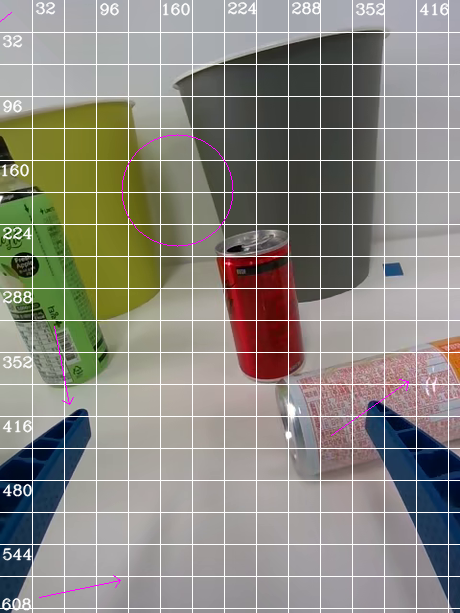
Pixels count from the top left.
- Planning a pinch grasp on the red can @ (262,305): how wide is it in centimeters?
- 5.1 centimeters or so.
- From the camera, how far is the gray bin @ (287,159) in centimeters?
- Maybe 33.2 centimeters.
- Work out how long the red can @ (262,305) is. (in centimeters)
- It measures roughly 11.2 centimeters.
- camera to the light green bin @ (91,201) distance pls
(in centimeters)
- Around 39.4 centimeters.
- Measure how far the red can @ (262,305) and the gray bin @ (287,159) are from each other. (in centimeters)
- Just about 15.3 centimeters.
